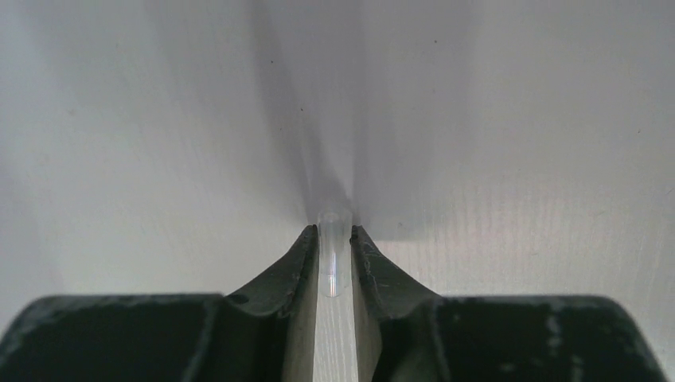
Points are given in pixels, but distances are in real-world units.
Calculate the distance from the spot at 528,180 to the spot at 376,278.
=> Roughly 7.9 centimeters
how far behind the spot at 579,72, depth-wise, is the spot at 409,222?
=> Roughly 3.4 centimeters
Please report the distance between the lens and the spot at 635,219.
=> Roughly 12.6 centimeters
Find the difference in distance from the camera, the spot at 386,247 versus the spot at 376,278.
=> Roughly 6.4 centimeters
Where along the depth axis is the spot at 528,180, counting from the camera?
=> Roughly 12.8 centimeters
Are the camera and the spot at 296,32 separated by more than 20 centimeters? Answer yes or no.
=> No
